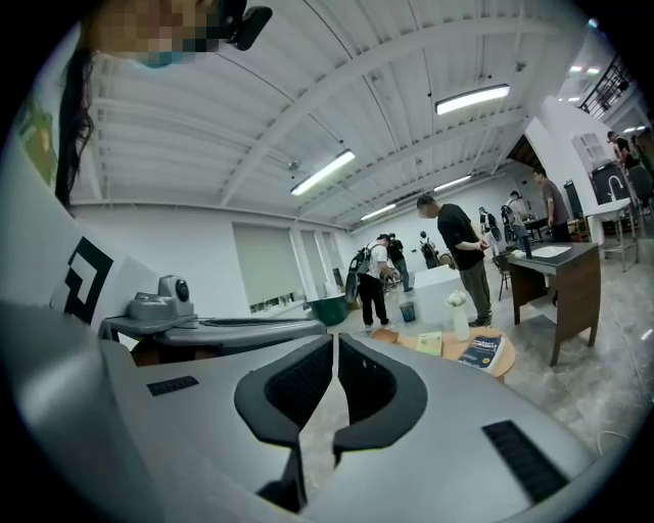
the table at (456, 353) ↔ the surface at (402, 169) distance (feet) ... 12
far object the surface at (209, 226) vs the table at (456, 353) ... surface at (209, 226)
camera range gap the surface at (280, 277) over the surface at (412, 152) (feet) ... 3
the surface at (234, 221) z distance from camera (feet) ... 8
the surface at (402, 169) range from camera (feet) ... 10
